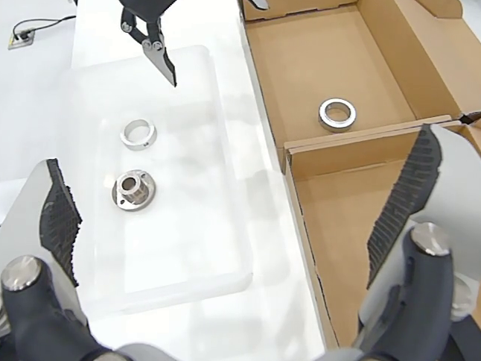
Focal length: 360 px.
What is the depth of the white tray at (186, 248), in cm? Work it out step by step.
True span ≈ 31.6 cm
Opposite edges: (127, 60), (171, 304)
Span in the image = sqrt((171 - 127)^2 + (304 - 60)^2) = 248 px
Distance = focal length * true span / span in the image = 360 * 31.6 / 248 = 45.9 cm
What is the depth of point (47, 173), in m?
0.11
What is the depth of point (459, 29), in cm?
69.6
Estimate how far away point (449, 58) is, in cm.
51.2
